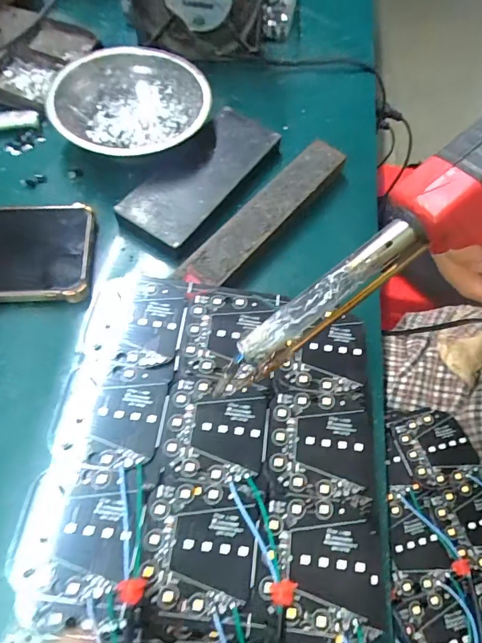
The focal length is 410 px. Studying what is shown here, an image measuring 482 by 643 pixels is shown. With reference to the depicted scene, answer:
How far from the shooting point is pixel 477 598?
0.259 metres

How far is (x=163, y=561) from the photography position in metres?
0.185

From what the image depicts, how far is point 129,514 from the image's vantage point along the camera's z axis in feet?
0.629

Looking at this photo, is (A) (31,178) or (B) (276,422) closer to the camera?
(B) (276,422)

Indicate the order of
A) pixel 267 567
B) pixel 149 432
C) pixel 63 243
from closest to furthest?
pixel 267 567, pixel 149 432, pixel 63 243

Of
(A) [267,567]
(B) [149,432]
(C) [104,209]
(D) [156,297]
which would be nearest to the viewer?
(A) [267,567]

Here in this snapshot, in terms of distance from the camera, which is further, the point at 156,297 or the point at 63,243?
the point at 63,243

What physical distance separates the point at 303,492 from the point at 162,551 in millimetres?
71

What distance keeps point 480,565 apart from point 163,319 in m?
0.260

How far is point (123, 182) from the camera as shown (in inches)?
13.37

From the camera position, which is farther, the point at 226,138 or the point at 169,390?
the point at 226,138

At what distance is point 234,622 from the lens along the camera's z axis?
0.177 meters

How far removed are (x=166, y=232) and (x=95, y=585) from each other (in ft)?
0.713

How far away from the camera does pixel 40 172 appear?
337 mm

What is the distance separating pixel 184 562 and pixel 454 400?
272 millimetres

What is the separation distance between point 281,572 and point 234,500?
3.7 centimetres

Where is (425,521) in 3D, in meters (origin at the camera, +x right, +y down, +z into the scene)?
(0.126, 0.137, 0.281)

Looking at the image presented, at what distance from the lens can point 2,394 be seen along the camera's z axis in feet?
0.840

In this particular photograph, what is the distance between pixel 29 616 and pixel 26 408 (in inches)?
4.58

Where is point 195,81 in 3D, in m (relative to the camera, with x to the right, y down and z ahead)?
(-0.039, -0.203, 0.347)

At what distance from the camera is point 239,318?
243 millimetres

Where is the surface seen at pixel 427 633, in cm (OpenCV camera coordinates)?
(11.4, 19.1, 25.2)

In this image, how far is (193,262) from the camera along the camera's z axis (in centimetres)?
28.7
